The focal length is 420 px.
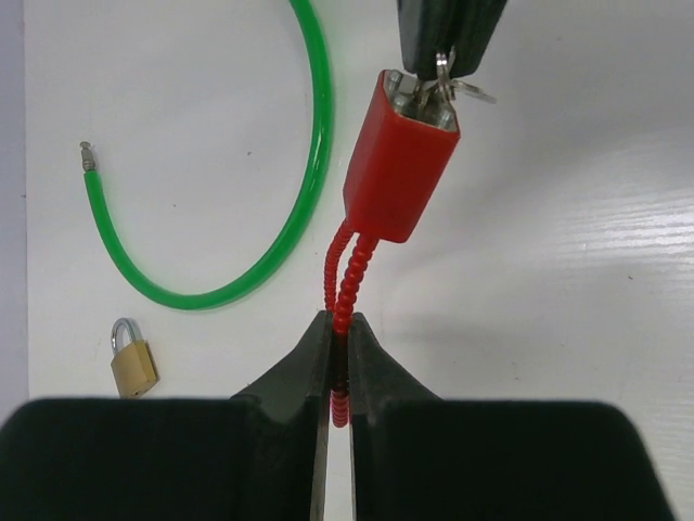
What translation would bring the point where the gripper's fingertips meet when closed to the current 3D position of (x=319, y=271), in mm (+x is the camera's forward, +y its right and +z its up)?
(117, -16, 15)

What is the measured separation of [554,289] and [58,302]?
510 millimetres

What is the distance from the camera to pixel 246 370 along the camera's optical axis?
303 millimetres

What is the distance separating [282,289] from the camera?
0.932ft

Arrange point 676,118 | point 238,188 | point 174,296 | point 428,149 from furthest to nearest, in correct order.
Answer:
point 174,296 > point 238,188 > point 676,118 > point 428,149

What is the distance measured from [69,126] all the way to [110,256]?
0.172m

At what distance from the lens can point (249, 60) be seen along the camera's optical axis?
0.305 m

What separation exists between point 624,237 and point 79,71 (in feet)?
1.749

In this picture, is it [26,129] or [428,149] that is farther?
[26,129]

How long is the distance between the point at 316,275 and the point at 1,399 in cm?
47.8

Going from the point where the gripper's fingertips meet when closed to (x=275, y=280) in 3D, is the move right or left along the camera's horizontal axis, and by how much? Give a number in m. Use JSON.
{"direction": "left", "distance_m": 0.047}

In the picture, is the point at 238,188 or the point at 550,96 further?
the point at 238,188

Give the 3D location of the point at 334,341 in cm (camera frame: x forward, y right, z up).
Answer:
(12.5, -0.5, -2.2)

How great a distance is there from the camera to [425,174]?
0.293 feet

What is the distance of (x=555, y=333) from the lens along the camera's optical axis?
0.628 ft

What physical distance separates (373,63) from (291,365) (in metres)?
0.209

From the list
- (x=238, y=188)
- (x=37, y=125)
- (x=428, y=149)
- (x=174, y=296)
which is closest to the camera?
(x=428, y=149)

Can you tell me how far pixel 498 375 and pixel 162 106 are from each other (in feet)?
1.131

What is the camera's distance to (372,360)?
0.097 m

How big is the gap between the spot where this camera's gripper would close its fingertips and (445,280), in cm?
8.9

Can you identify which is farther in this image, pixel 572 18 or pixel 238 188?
pixel 238 188

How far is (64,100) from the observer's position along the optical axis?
1.544 feet

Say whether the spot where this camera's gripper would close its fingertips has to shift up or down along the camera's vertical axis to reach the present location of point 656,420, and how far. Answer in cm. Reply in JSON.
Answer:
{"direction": "down", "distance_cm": 4.5}

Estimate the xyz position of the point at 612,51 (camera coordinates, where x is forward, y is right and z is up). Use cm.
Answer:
(18.1, 11.3, 9.3)

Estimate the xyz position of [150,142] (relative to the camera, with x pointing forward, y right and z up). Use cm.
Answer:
(37.4, -18.0, 11.1)

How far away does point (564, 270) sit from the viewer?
19.0 centimetres

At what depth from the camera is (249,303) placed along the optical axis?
302 mm
